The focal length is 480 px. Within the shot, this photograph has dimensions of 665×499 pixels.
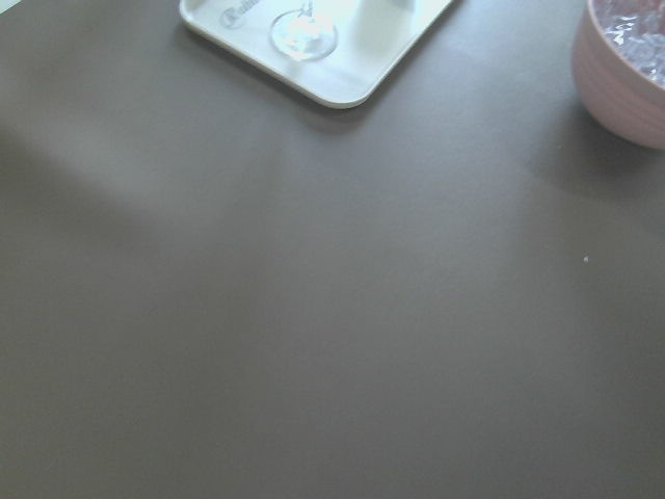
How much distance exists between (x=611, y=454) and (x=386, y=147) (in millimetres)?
296

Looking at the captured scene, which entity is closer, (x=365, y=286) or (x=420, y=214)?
(x=365, y=286)

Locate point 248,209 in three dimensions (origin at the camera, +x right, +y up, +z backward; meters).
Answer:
(-0.068, 0.035, -0.390)

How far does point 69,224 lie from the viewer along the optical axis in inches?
14.44

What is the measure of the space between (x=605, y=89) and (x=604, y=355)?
0.219 meters

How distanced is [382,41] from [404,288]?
0.259 metres

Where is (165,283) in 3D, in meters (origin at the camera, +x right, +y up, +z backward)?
(-0.124, -0.023, -0.358)

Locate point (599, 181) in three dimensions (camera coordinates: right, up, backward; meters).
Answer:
(0.244, 0.065, -0.442)

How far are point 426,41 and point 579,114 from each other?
0.167 metres

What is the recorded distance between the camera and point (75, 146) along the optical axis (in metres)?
0.393

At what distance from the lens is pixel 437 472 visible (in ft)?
1.077

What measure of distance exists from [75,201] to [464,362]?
0.323 metres

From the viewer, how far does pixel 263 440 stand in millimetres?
324

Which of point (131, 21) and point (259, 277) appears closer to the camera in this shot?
point (259, 277)

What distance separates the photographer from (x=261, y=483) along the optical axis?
313mm

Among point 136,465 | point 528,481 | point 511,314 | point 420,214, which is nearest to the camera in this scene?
point 136,465

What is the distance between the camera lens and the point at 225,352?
343 millimetres

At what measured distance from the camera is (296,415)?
1.091 feet

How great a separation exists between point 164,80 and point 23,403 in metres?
0.281

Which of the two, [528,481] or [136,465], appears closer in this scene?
[136,465]

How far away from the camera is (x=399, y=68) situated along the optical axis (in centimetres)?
47.1

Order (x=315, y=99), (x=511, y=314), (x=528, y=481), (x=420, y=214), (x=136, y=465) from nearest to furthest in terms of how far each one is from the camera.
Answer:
(x=136, y=465) < (x=528, y=481) < (x=511, y=314) < (x=420, y=214) < (x=315, y=99)

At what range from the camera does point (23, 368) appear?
0.324 meters
